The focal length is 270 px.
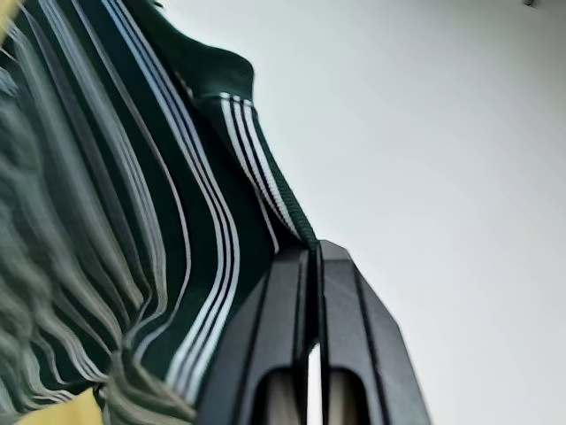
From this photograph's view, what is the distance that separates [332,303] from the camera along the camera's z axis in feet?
0.21

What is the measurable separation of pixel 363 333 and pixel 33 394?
0.23m

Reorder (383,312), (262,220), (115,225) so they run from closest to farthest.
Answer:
(383,312) < (262,220) < (115,225)

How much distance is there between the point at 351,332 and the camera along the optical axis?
6.2 centimetres

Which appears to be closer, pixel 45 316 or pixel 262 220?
pixel 262 220

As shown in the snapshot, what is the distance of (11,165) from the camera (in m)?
0.14

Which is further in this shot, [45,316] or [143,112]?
[45,316]

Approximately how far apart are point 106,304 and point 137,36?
0.444 feet

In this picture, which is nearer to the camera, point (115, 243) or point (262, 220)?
point (262, 220)

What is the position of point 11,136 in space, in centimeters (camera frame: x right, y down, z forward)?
(-14.5, -4.7, 13.8)

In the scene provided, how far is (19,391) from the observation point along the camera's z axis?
0.17 m

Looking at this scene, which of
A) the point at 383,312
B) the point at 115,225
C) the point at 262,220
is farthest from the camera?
the point at 115,225

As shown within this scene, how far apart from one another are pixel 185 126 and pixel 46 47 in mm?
87

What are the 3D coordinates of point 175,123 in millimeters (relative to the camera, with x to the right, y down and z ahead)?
(-44, -41, 105)

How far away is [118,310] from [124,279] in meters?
0.02

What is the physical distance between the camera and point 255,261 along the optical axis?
9.9 cm

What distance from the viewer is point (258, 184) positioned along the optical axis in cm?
8.7

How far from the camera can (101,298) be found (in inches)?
6.02

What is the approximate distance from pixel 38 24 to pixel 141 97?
69 millimetres

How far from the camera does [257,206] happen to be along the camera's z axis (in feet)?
0.31

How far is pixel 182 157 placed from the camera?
107 mm

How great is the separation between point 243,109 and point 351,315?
68 millimetres

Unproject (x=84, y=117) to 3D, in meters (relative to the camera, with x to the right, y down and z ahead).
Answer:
(-0.095, -0.051, 0.125)
